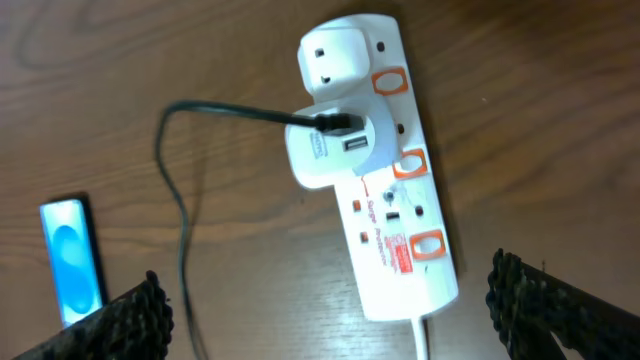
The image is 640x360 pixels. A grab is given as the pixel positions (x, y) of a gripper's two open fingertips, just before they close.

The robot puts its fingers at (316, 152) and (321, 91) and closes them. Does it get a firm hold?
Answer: Yes

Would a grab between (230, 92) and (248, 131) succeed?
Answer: No

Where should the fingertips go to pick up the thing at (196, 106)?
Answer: [[266, 151], [273, 82]]

